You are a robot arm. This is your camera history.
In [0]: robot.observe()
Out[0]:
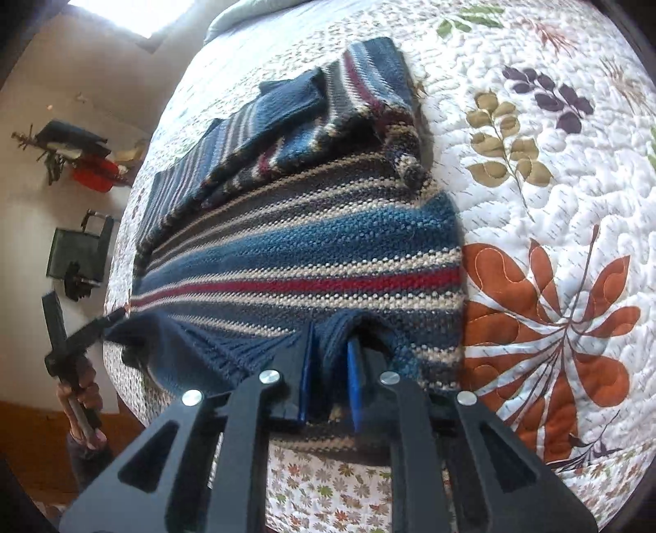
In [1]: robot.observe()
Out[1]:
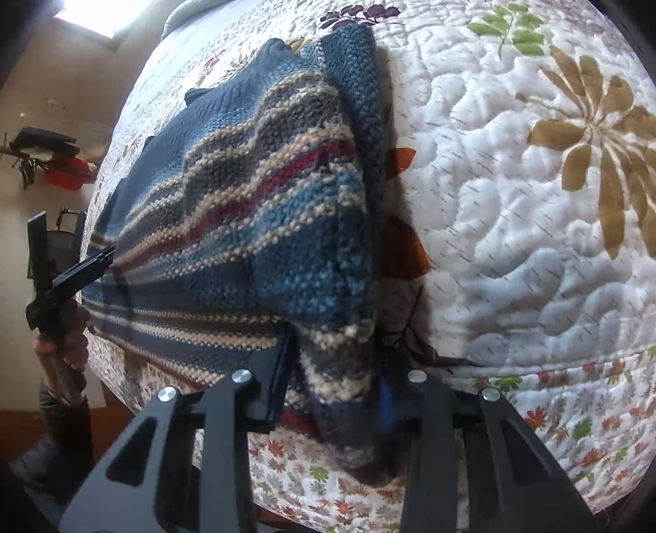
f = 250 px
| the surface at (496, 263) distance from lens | 8 cm |
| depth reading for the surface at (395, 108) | 11 cm |
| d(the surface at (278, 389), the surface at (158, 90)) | 82 cm |
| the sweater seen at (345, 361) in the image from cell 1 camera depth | 8 cm |
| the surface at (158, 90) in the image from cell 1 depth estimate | 46 cm |
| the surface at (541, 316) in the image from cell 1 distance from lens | 7 cm |
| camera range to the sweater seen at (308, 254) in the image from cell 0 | 18 cm |
